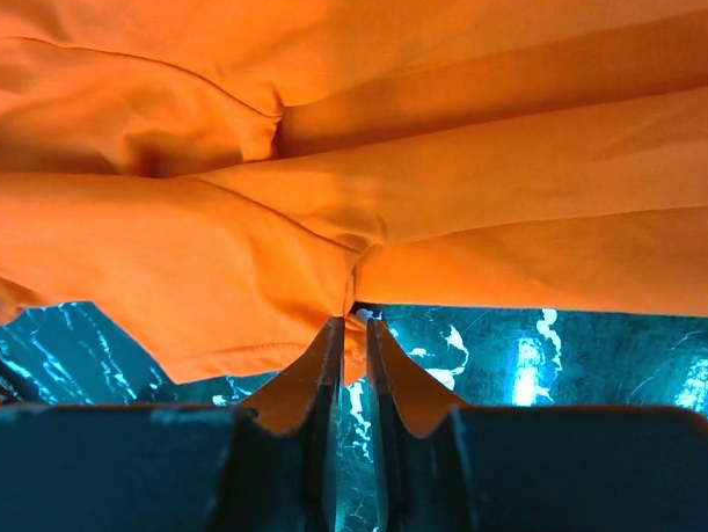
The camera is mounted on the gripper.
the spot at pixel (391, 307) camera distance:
20.1 centimeters.
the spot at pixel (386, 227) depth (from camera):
15.6 centimeters.
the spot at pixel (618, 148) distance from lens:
12.5 centimeters.
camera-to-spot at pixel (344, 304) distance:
17.6 centimeters.
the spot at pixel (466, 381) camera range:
20.9 centimeters.
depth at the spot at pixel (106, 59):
16.6 centimeters.
